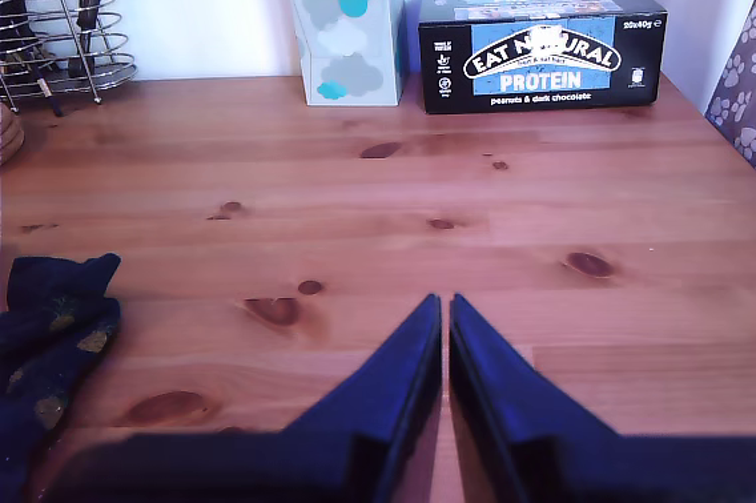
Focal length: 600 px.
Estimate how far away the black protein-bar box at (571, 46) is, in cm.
57.0
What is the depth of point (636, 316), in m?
0.341
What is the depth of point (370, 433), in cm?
7.7
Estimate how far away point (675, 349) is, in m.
0.319
